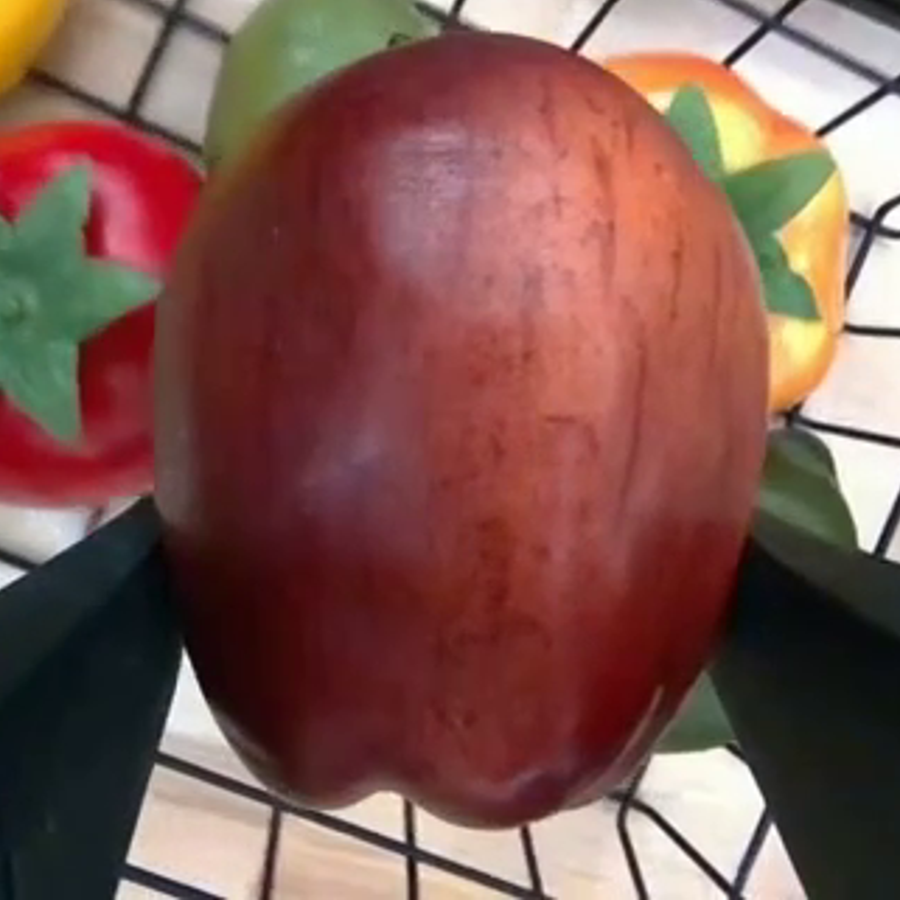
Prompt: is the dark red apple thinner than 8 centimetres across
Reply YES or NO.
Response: YES

